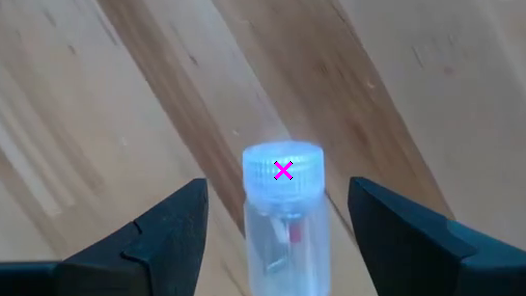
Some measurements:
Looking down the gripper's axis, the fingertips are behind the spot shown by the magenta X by 1.2 centimeters.
